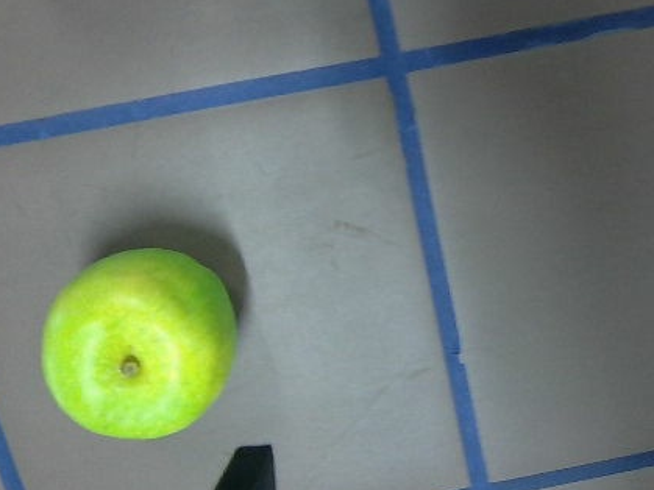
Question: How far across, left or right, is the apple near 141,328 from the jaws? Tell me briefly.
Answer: Best guess: 13.4 cm to the left.

